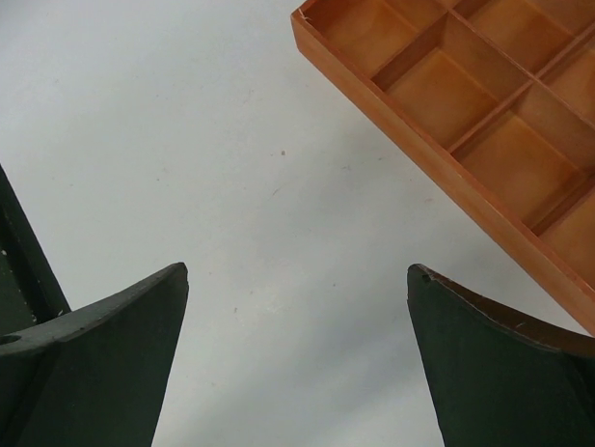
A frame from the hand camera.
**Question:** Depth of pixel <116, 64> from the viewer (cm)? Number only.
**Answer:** 39.4

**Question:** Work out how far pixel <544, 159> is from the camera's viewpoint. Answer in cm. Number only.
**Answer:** 30.3

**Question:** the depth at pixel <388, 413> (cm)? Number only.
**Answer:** 29.2

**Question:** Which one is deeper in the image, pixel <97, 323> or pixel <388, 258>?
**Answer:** pixel <388, 258>

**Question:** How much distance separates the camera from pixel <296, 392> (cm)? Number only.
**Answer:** 30.6

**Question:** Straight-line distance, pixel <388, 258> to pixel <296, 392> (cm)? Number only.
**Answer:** 13.4

